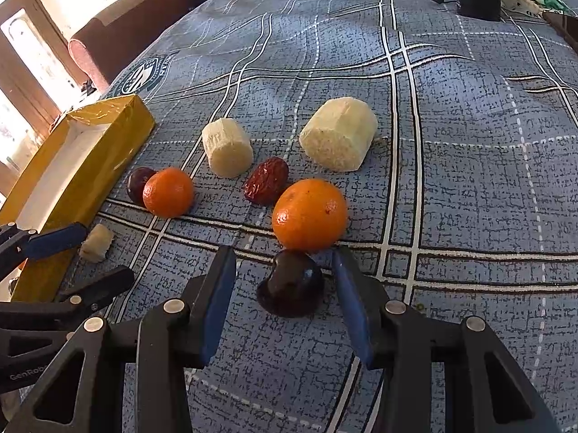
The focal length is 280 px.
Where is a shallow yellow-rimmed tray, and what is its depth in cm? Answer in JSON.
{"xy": [65, 160], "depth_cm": 31.5}
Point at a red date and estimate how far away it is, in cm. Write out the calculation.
Pixel: (267, 182)
Edge pixels: (252, 202), (283, 160)
Span in pixels = √((283 − 252)² + (202 − 160)²) = 52 px
Real span ≈ 2.9 cm
Distance = focal length × real span / span in pixels = 280 × 2.9 / 52 = 15.6 cm
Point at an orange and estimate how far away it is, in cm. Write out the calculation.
Pixel: (309, 219)
Edge pixels: (272, 215), (347, 215)
Span in pixels = 347 − 272 = 75 px
Real span ≈ 3.3 cm
Distance = focal length × real span / span in pixels = 280 × 3.3 / 75 = 12.3 cm
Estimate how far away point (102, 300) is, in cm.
12.4
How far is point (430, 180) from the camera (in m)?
0.131
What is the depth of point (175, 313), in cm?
7.1
